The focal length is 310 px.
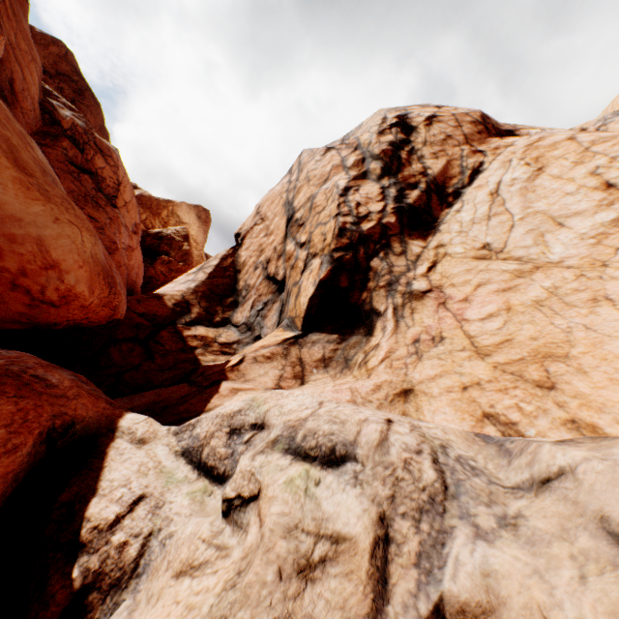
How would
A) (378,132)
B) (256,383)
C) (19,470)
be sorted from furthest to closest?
(378,132) > (256,383) > (19,470)

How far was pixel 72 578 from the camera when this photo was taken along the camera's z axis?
4.12 m

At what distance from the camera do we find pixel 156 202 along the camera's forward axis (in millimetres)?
58125

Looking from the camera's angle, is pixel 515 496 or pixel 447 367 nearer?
pixel 515 496

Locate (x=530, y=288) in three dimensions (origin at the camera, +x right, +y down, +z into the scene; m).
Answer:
(6.90, -0.65, 9.66)

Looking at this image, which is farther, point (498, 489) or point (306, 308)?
point (306, 308)

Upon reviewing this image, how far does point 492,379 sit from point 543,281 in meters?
4.41

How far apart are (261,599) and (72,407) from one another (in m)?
5.39

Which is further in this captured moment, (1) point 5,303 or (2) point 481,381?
(1) point 5,303

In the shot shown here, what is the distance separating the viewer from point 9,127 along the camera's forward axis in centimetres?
927

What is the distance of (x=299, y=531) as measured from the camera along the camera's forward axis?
2.84 m

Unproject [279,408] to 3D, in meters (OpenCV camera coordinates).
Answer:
(-0.52, 1.71, 5.33)

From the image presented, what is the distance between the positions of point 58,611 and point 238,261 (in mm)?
19162

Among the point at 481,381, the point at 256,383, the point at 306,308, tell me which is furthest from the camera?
the point at 306,308

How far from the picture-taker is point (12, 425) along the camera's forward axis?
16.1 ft

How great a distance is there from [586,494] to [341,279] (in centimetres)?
1162

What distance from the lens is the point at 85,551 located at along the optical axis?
4.35m

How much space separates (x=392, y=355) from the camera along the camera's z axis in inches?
385

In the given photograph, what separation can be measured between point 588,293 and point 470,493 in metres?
9.11

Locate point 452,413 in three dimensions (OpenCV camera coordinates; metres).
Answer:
(3.38, 2.46, 7.33)

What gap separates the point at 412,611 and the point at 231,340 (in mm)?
16513

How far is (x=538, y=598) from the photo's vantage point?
1.70m

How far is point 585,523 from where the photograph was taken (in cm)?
185
